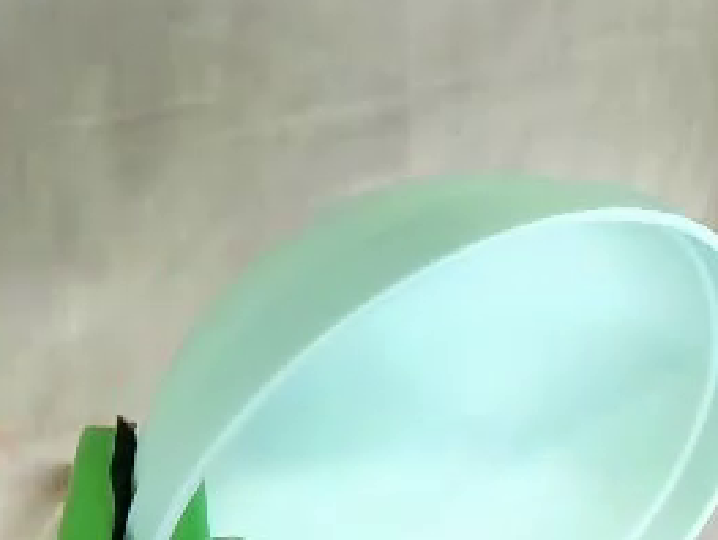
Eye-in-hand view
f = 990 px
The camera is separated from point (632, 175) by 0.422 m.
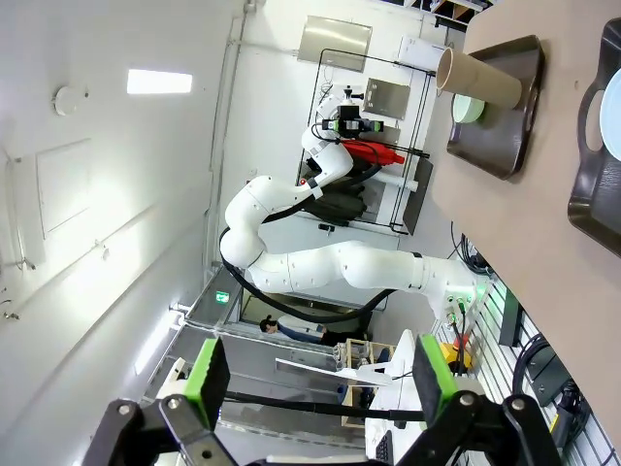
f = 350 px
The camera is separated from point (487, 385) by 0.735 m.
